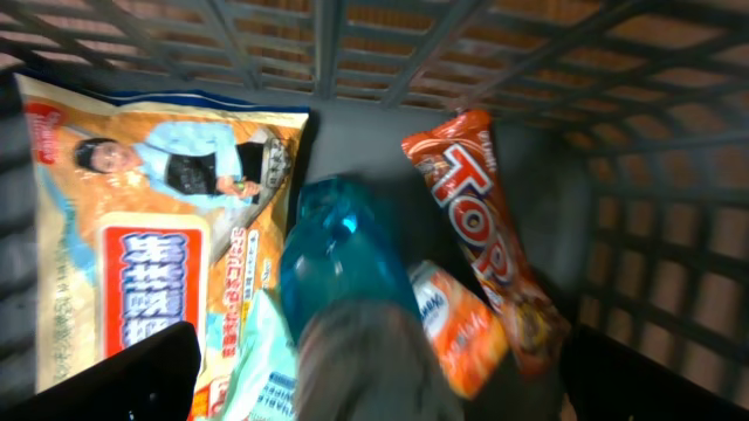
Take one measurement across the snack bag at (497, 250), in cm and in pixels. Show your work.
True size ≈ 16.4 cm
Opposite edges: (443, 126), (548, 366)
Size in pixels = √((548 - 443)² + (366 - 126)²) = 262 px
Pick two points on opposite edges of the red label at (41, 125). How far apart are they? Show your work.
True size ≈ 2.4 cm
Opposite edges: (36, 156), (46, 104)
Size in pixels = √((46 - 36)² + (156 - 104)²) = 53 px
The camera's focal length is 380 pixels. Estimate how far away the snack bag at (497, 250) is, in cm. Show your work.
Distance from the camera = focal length · true size / size in pixels = 380 · 16.4 / 262 = 23.8 cm
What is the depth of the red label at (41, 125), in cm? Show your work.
Distance from the camera = focal length · true size / size in pixels = 380 · 2.4 / 53 = 17.2 cm
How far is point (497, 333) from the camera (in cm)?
23.4
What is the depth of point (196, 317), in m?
0.205
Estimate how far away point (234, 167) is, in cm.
19.1
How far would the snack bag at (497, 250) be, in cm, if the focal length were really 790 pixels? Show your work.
Distance from the camera = focal length · true size / size in pixels = 790 · 16.4 / 262 = 49.5 cm
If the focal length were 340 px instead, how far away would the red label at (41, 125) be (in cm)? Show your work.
Distance from the camera = focal length · true size / size in pixels = 340 · 2.4 / 53 = 15.4 cm
